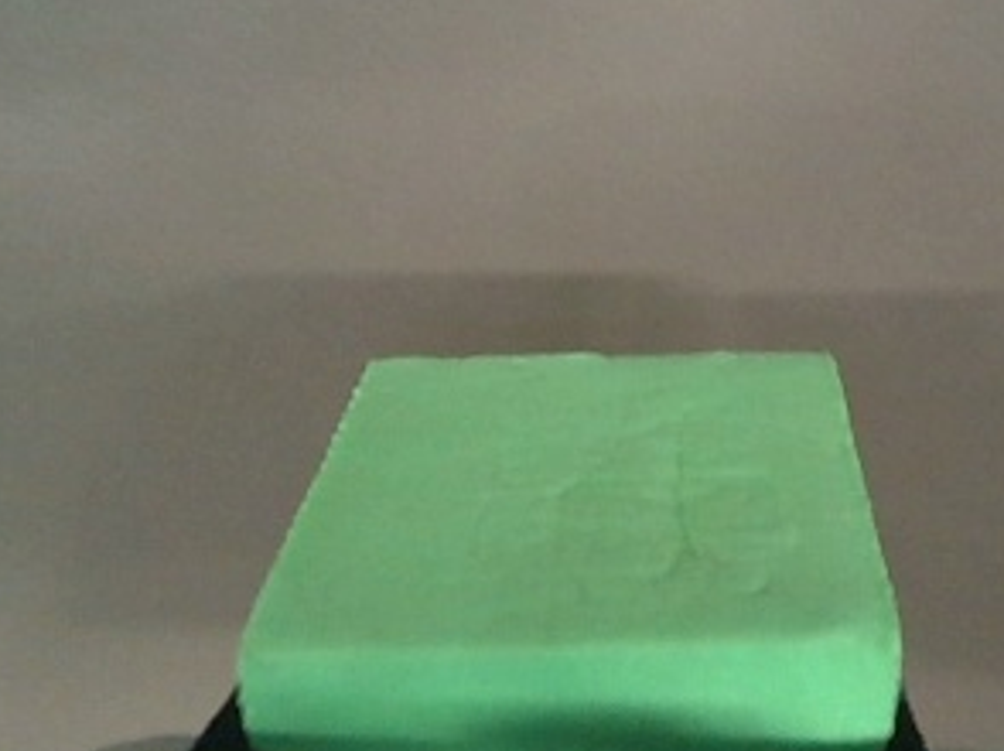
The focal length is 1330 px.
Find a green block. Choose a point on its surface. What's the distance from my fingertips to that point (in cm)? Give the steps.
Where the fingertips would meet: at (583, 716), depth ≈ 16.4 cm
Green block: at (568, 660), depth ≈ 11.9 cm
Ahead = object depth − fingertip depth = 11.9 − 16.4 = -4.5 cm
Right of the fingertips ≈ 0.1 cm
Down from the fingertips ≈ -2.2 cm
Distance = √(ahead² + right² + down²) = √((-4.5)² + 0.1² + (-2.2)²) = 5.0 cm
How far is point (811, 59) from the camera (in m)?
0.20
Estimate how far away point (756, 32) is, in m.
0.20
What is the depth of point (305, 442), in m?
0.24
